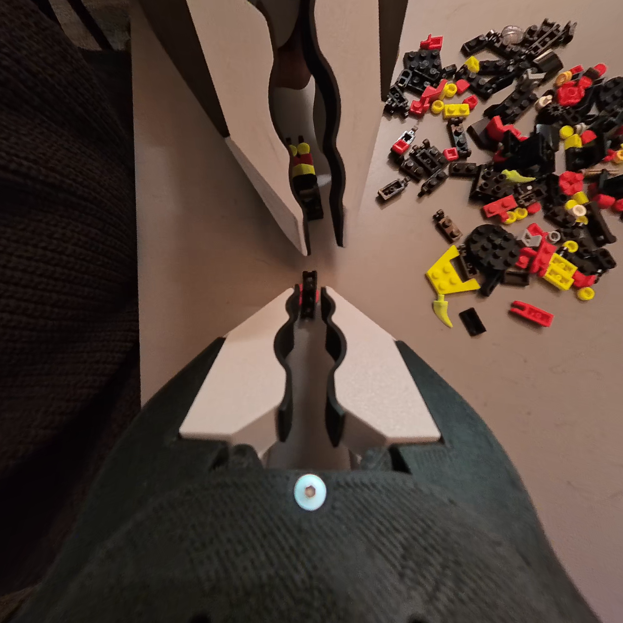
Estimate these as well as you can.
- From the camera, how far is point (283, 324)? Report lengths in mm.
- 101 mm
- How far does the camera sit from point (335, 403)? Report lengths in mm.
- 72 mm
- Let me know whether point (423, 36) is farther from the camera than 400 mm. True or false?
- False
